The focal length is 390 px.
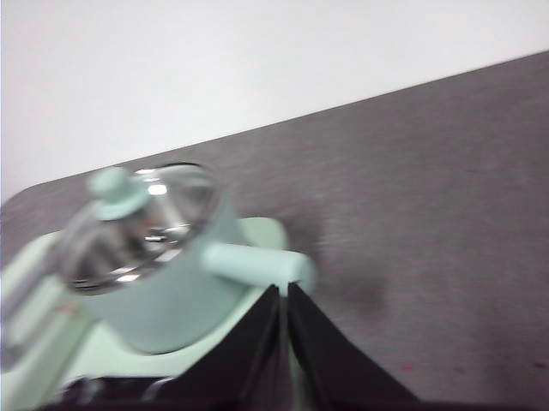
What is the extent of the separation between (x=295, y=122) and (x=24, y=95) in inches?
23.60

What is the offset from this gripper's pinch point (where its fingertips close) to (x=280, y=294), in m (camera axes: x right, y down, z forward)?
(-0.001, 0.030, 0.130)

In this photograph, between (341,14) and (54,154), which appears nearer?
(341,14)

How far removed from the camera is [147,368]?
0.31 meters

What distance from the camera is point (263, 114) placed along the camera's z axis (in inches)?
30.52

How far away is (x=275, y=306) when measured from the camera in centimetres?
10.6

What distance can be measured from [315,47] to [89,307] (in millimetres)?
564

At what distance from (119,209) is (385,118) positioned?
1.510ft

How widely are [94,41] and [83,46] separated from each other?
2.9 centimetres

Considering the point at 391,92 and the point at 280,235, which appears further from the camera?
the point at 391,92

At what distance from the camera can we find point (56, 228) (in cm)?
73.1

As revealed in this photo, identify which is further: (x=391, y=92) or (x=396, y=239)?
(x=391, y=92)

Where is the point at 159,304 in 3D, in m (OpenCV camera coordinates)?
(-0.091, 0.075, 0.290)

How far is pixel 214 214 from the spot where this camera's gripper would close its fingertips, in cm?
19.3

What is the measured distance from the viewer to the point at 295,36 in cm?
67.9

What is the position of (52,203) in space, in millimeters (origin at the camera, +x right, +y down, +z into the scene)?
(-496, -2, 843)

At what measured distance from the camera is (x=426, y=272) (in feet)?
1.19

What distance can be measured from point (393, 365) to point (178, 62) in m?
0.66

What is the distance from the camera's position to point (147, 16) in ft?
2.31

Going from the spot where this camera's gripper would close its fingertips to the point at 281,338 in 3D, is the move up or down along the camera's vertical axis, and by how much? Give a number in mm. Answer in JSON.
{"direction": "down", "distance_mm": 53}

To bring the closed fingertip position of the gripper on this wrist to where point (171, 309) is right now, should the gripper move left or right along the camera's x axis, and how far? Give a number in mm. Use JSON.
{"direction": "left", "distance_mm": 85}

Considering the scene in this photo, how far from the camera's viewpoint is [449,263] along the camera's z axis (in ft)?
1.19

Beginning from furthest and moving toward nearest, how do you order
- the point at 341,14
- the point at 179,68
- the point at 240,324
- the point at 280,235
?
the point at 179,68
the point at 341,14
the point at 280,235
the point at 240,324

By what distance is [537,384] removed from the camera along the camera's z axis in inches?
10.18

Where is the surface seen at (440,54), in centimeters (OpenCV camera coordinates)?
(26.6, -25.2, 65.0)

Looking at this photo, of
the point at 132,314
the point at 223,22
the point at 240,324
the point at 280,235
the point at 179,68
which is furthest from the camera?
the point at 179,68

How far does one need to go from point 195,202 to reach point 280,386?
0.555 ft
